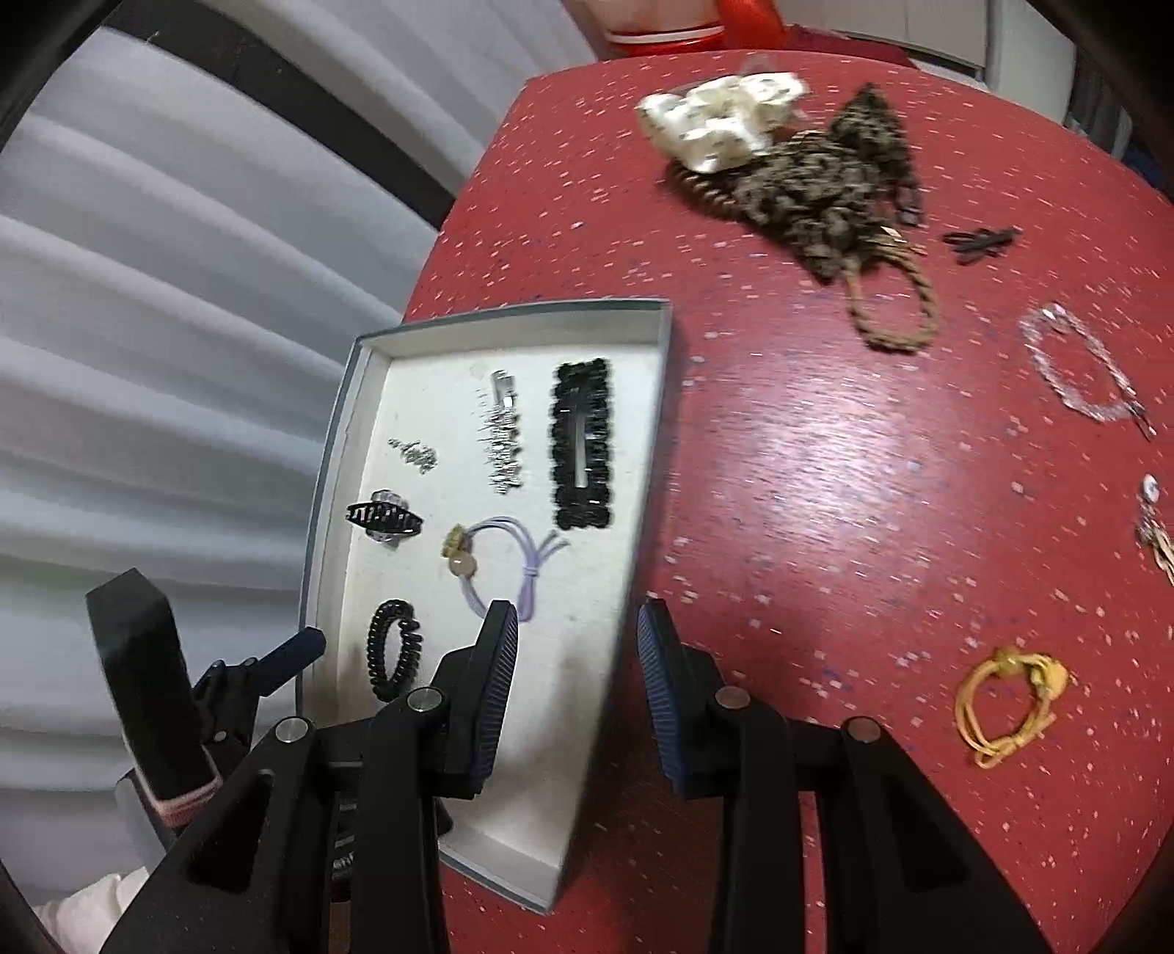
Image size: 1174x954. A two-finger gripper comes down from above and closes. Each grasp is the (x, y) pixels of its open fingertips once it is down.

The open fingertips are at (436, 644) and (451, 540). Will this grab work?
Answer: No

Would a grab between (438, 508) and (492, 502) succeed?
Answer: No

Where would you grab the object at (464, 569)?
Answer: [[456, 603], [478, 495]]

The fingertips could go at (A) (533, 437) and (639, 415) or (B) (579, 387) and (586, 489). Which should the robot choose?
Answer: A

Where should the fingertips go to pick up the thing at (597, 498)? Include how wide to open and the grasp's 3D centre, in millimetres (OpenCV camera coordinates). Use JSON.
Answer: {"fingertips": [[536, 442], [634, 432]], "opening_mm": 50, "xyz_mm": [4, -29, 207]}

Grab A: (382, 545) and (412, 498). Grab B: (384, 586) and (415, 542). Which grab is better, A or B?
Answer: A

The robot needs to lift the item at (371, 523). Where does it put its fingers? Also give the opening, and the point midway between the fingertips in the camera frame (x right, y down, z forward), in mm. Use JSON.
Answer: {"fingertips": [[379, 546], [411, 487]], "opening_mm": 42, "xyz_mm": [-104, 11, 245]}

